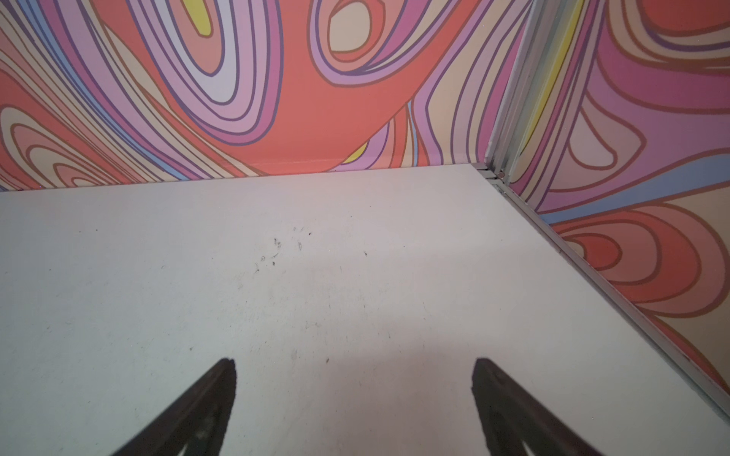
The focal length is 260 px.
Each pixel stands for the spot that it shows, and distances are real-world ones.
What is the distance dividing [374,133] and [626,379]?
1.262 ft

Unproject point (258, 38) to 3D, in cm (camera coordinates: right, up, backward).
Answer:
(-12.4, 24.1, -34.7)

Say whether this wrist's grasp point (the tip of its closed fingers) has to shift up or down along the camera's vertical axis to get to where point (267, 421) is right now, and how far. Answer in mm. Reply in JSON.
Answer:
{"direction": "down", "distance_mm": 67}

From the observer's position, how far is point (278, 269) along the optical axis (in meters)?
0.263

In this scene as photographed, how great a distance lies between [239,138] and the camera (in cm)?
41.7

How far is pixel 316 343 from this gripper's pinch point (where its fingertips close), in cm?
11.8

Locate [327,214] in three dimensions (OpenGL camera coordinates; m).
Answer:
(-0.029, 0.015, -0.333)

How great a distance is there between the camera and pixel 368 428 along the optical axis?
0.529ft

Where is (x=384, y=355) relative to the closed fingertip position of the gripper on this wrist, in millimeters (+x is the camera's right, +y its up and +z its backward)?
(28, -42, -101)

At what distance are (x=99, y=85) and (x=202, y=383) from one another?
48.1 centimetres

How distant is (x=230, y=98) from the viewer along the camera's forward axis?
38.4 cm

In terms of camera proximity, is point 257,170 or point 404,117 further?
point 257,170

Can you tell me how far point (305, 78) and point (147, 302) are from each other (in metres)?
0.329

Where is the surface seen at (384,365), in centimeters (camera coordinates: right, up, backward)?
(2.5, -9.6, -19.0)

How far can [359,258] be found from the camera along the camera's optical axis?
0.273 m

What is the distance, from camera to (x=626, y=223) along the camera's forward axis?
27.7 centimetres

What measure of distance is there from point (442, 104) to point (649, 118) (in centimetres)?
23.3

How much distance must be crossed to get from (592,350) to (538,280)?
0.212 feet

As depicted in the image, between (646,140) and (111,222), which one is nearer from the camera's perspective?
(646,140)

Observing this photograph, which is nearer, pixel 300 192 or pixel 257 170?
pixel 300 192

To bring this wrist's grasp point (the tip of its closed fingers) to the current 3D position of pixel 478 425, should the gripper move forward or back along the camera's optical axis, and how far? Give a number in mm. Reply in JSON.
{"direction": "forward", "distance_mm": 67}

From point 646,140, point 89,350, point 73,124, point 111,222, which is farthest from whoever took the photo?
point 73,124

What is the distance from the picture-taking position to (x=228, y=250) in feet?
0.937

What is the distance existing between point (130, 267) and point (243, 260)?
118 mm

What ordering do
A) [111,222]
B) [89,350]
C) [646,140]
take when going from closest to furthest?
[89,350] → [646,140] → [111,222]

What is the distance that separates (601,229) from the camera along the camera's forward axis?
0.304 metres

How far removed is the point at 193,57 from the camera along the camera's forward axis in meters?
0.354
